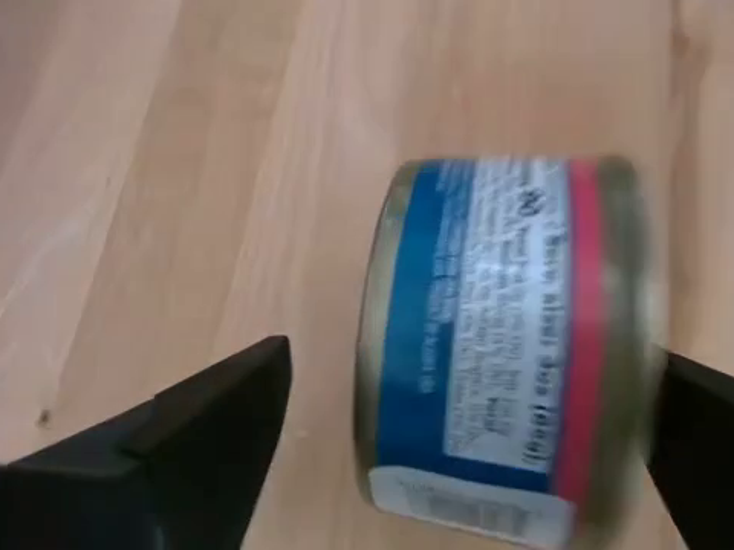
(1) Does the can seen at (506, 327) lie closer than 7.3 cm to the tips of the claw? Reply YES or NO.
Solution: YES
